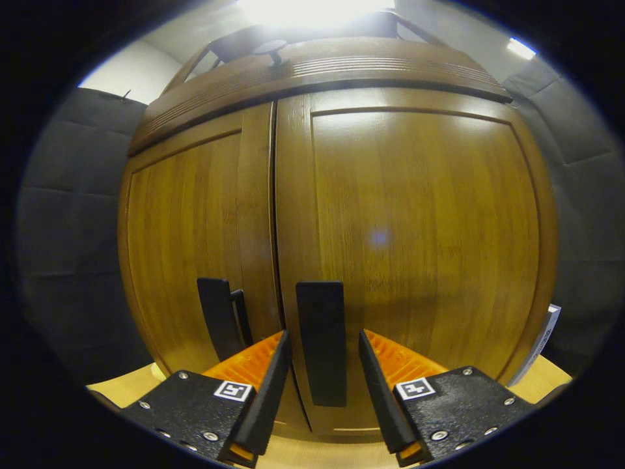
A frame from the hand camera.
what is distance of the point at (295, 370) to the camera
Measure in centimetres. 15.3 centimetres.
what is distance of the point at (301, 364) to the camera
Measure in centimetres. 15.1 centimetres.
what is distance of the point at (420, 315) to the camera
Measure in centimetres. 13.3 centimetres.
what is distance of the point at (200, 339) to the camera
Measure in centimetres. 18.0 centimetres.
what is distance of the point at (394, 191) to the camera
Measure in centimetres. 13.9 centimetres.
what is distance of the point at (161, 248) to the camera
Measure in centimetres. 19.2 centimetres.
